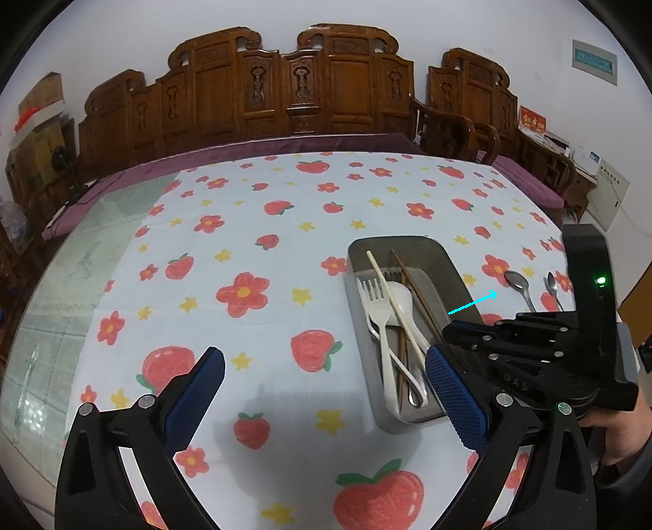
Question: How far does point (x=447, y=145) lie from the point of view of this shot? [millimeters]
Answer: 824

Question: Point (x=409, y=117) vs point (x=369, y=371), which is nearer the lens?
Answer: point (x=369, y=371)

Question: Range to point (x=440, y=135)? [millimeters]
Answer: 858

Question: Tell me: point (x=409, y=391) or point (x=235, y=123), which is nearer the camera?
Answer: point (x=409, y=391)

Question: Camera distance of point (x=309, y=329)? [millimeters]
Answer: 268

